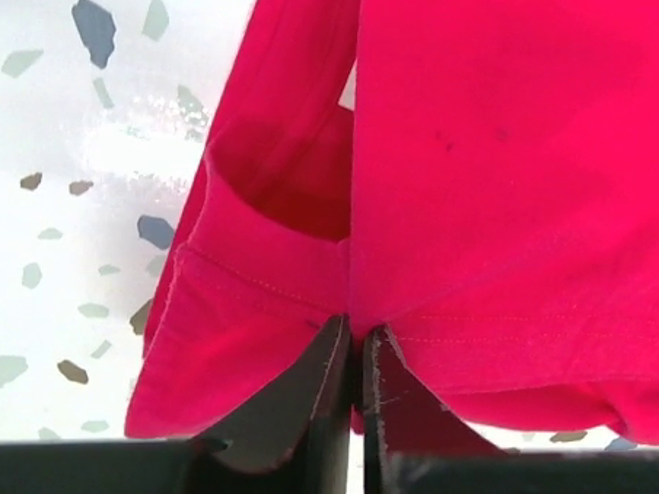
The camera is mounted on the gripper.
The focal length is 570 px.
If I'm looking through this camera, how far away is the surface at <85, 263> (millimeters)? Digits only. 230
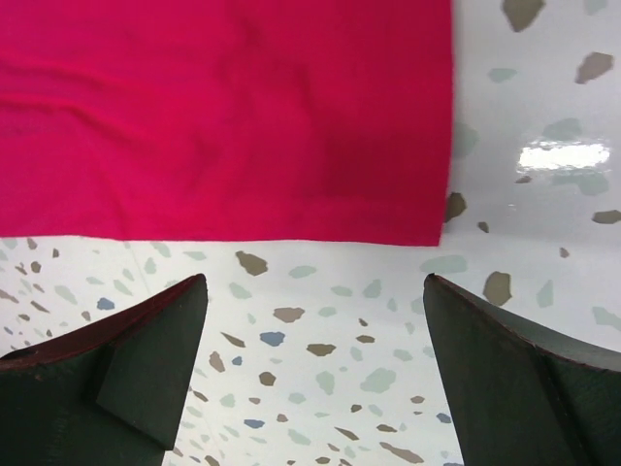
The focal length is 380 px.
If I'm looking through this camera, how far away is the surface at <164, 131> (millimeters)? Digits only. 191
